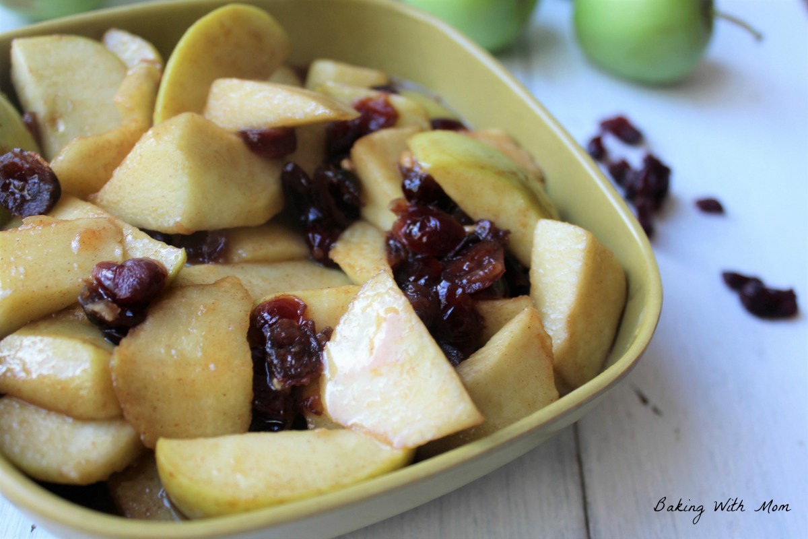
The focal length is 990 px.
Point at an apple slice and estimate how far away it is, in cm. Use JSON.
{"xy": [267, 468], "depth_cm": 19.7}
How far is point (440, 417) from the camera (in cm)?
20.1
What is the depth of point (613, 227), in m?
0.26
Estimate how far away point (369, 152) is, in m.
0.27
